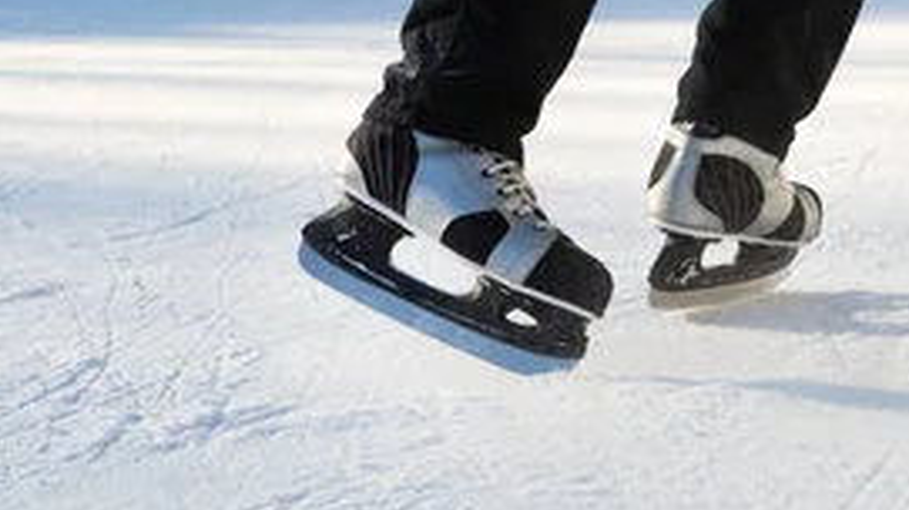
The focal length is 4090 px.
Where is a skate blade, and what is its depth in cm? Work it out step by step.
Location: (431, 307)
Opposite edges: (303, 236), (578, 360)
Span in pixels = sqrt((578 - 303)^2 + (360 - 236)^2) = 302 px
Real span ≈ 27.3 cm
Distance from the camera = focal length * real span / span in pixels = 4090 * 27.3 / 302 = 369.7 cm
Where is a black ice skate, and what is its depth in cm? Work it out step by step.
Location: (471, 233)
Opposite edges: (340, 169), (598, 317)
Span in pixels = sqrt((598 - 340)^2 + (317 - 169)^2) = 297 px
Real span ≈ 26.7 cm
Distance from the camera = focal length * real span / span in pixels = 4090 * 26.7 / 297 = 367.7 cm
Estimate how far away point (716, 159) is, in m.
3.976
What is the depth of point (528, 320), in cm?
369.9
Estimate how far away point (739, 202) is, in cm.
399.3
